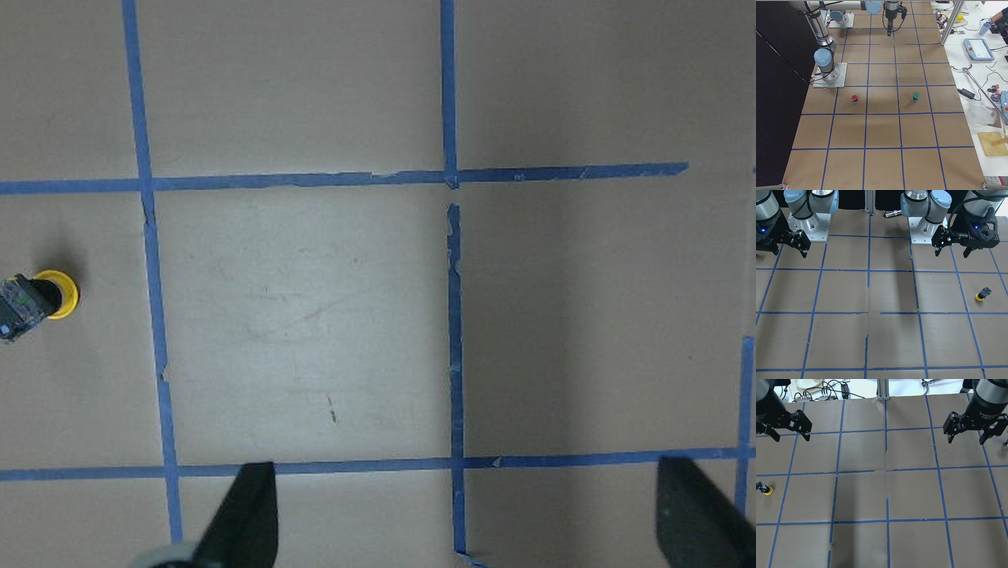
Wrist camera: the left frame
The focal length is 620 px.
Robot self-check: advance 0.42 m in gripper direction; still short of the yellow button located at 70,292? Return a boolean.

False

